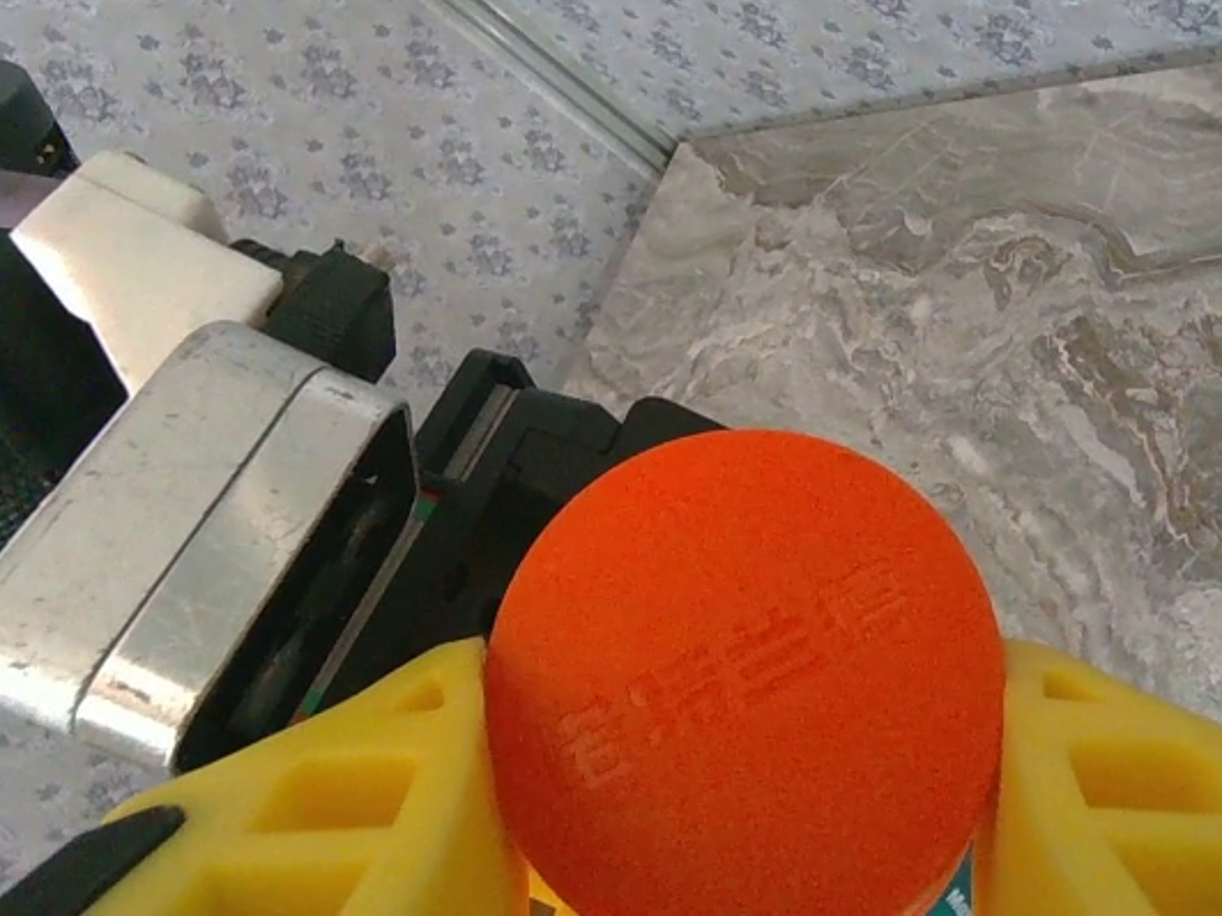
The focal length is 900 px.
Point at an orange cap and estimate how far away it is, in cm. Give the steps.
Location: (744, 657)
Opposite edges: (486, 673), (1002, 673)
Apparent size = 1002 − 486 = 516 px
Physical size ≈ 4.5 cm
Distance from the camera = focal length × physical size / apparent size = 900 × 4.5 / 516 = 7.8 cm
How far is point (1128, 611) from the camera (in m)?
0.403
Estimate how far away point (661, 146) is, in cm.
91.9
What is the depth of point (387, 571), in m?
0.143
